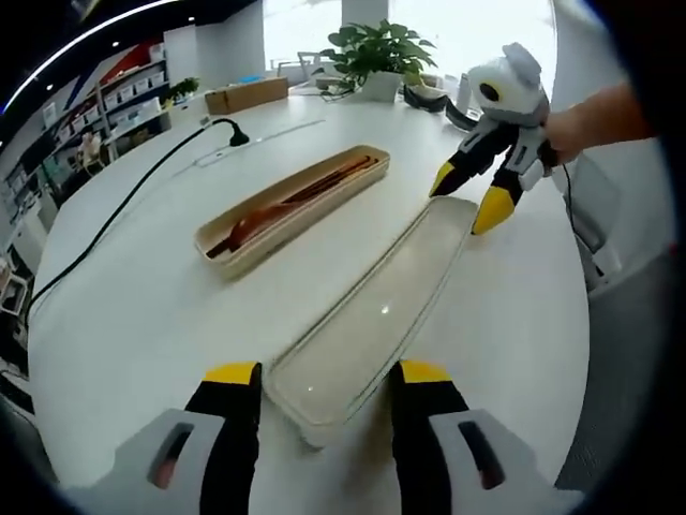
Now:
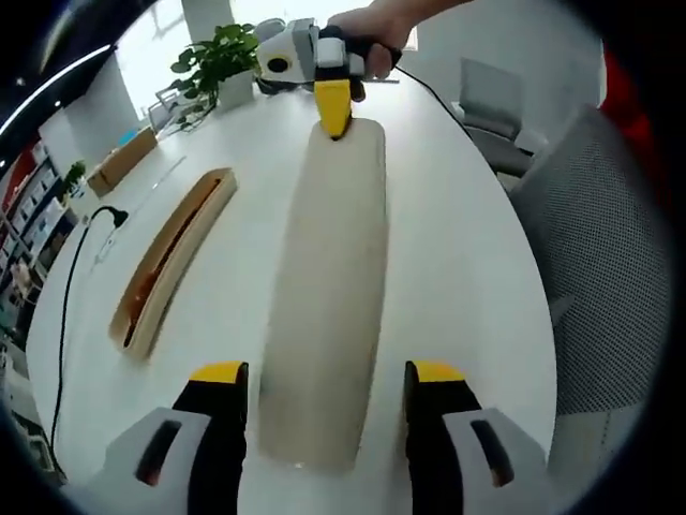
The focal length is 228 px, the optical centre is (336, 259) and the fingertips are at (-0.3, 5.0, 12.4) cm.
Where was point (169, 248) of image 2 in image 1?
[301, 194]
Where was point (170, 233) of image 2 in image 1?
[305, 180]
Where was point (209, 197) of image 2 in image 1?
[361, 169]
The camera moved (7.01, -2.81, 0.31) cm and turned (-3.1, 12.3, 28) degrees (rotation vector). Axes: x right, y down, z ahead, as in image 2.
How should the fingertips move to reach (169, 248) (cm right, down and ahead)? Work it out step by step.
In image 1: (301, 194)
Lens distortion: too large to triangulate
Depth ≈ 19.5 cm
Right of the camera ≈ -17.8 cm
Down from the camera ≈ -1.2 cm
Offset = (right, down, depth) - fingertips = (-17.8, -1.2, 19.5) - (-0.3, 5.0, 12.4) = (-17.5, -6.2, 7.1) cm
Between the fingers? no
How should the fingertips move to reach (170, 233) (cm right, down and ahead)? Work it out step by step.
In image 1: (305, 180)
Lens distortion: too large to triangulate
Depth ≈ 20.0 cm
Right of the camera ≈ -18.1 cm
Down from the camera ≈ -2.9 cm
Offset = (right, down, depth) - fingertips = (-18.1, -2.9, 20.0) - (-0.3, 5.0, 12.4) = (-17.8, -7.9, 7.6) cm
Between the fingers? no
